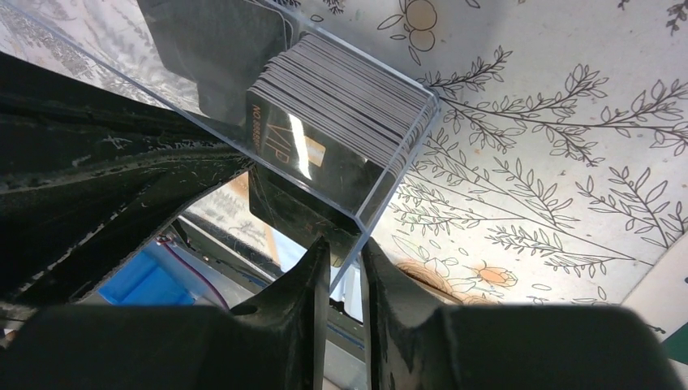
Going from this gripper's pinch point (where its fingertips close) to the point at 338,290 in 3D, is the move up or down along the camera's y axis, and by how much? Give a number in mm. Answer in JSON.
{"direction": "down", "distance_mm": 61}

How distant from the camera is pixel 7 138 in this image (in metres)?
0.069

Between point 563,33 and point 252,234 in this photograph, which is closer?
point 563,33

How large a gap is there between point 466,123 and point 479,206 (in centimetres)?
4.3

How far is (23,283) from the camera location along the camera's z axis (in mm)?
88

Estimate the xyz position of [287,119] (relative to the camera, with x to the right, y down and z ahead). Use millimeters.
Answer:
(-19, -25, 112)

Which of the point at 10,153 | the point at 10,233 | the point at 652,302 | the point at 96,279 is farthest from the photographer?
the point at 652,302

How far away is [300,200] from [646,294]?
143 mm

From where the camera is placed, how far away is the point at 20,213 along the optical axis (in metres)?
0.085

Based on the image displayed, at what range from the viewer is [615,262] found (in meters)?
0.137

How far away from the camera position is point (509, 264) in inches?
6.73

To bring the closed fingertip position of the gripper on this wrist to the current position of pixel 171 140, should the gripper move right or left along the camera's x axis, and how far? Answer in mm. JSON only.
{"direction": "left", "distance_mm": 50}

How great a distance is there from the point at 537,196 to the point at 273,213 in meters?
0.110

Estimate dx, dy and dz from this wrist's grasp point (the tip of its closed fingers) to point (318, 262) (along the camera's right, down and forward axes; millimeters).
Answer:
(-8, 1, -39)

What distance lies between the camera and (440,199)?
0.539ft

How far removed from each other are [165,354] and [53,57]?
0.359 metres

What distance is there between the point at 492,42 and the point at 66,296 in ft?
0.486

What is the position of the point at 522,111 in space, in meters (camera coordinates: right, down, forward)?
(0.057, -0.028, 0.113)

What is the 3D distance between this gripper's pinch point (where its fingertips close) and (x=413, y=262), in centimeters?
8.2

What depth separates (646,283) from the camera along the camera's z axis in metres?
0.135

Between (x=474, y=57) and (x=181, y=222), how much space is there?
42.3cm

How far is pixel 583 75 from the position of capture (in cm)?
9.7

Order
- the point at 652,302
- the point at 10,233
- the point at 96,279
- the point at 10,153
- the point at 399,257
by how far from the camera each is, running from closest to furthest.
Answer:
the point at 10,153
the point at 10,233
the point at 96,279
the point at 652,302
the point at 399,257

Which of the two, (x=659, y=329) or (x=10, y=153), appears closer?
(x=10, y=153)

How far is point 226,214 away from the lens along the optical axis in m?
0.330

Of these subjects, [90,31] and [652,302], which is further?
[90,31]

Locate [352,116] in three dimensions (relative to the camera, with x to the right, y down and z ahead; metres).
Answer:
(0.002, -0.026, 0.112)
